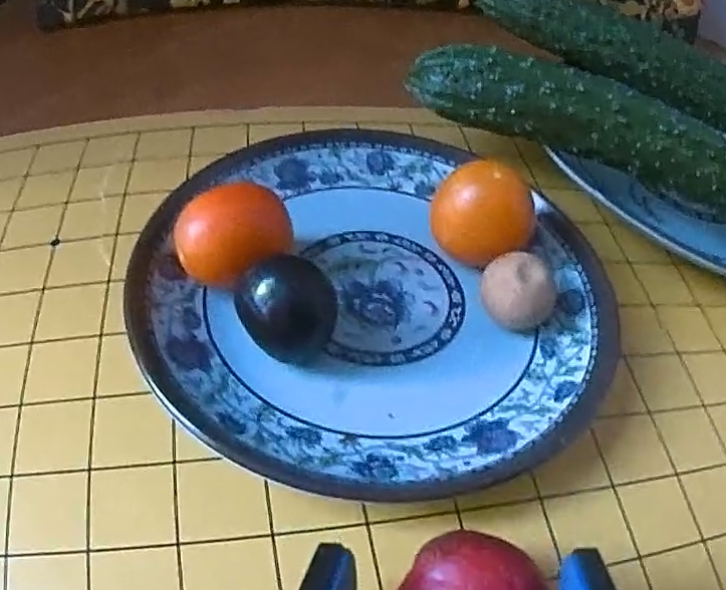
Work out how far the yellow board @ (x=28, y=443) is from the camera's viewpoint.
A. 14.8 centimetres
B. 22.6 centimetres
A
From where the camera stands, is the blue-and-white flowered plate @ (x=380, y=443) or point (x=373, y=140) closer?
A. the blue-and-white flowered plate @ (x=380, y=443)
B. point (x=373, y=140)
A
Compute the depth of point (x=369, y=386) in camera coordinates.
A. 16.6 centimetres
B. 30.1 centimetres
A
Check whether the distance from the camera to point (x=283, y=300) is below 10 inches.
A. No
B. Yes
B
